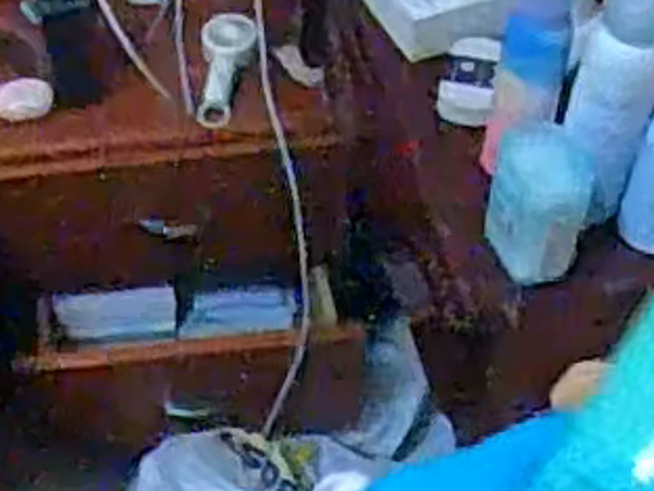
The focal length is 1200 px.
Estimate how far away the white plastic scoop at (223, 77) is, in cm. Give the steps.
Endpoints: (228, 12), (223, 127)
Physical size ≈ 12.5 cm
Apparent size = √((228 - 223)² + (127 - 12)²) = 115 px
Distance from the camera = focal length · physical size / apparent size = 1200 · 12.5 / 115 = 130.4 cm
